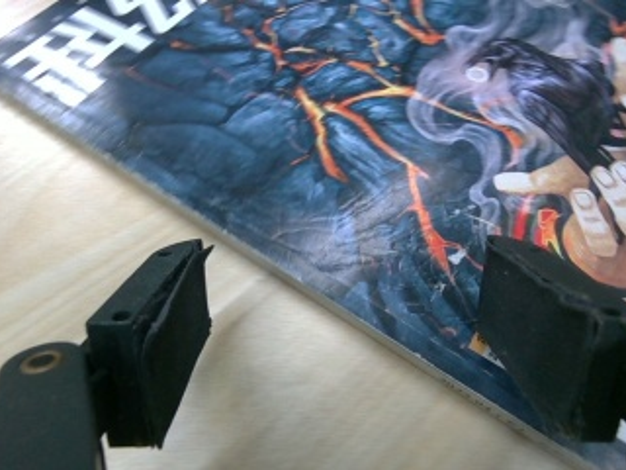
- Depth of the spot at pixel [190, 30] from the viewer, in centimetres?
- approx. 15.8 cm
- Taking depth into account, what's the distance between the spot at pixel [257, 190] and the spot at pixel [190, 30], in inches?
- approx. 3.2 in
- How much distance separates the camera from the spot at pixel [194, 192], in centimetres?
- approx. 12.8 cm
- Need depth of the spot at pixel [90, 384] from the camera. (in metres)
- approx. 0.056 m
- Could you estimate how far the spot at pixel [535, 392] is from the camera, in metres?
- approx. 0.075 m
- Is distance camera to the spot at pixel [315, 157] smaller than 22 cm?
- yep
